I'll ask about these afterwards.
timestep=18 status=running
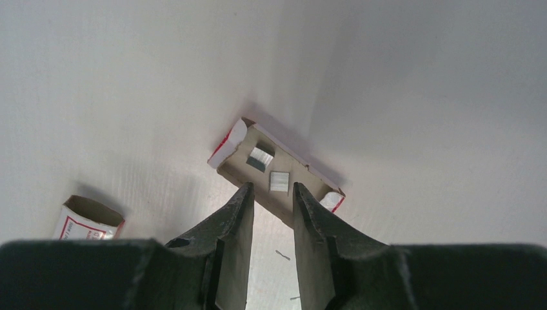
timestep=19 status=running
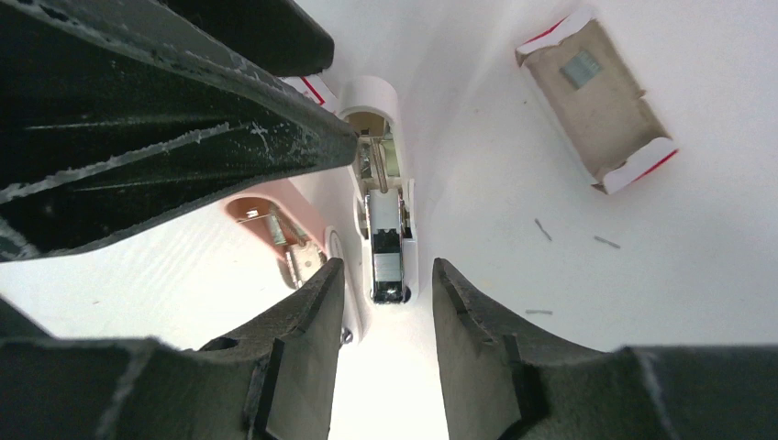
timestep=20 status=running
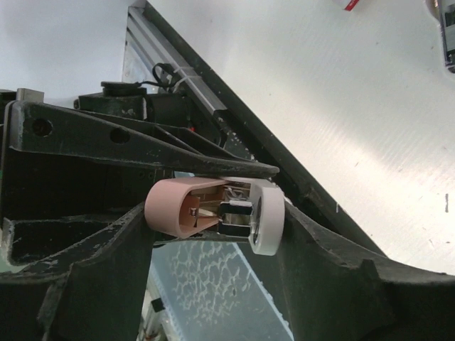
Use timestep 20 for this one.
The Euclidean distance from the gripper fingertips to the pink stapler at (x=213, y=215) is 0.5 cm.
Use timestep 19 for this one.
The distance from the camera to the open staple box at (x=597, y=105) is 18.5 cm.
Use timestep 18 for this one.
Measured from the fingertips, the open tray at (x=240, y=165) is 3.1 cm away.
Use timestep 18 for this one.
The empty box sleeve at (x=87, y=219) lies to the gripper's left.
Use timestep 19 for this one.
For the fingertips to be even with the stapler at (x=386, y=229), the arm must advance 2.9 cm.
